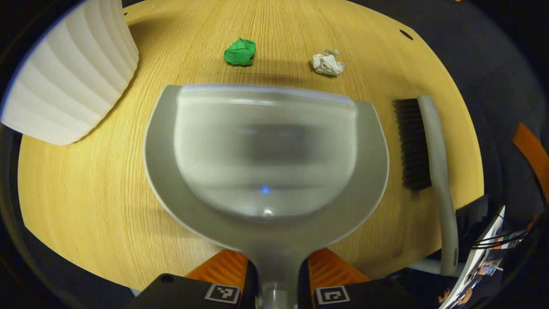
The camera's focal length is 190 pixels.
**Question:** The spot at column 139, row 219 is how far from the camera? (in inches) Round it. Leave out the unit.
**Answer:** 5

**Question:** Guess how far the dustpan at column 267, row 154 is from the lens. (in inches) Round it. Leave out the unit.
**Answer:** 6

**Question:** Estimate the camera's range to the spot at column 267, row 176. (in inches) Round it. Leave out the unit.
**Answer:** 6

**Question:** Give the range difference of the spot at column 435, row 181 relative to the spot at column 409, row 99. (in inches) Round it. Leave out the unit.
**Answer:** -2

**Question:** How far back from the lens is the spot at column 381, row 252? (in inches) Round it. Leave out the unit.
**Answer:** 7

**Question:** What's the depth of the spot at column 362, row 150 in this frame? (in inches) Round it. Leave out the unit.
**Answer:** 7

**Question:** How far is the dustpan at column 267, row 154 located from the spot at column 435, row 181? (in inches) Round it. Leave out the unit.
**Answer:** 8

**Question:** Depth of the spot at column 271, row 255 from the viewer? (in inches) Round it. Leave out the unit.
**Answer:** 4

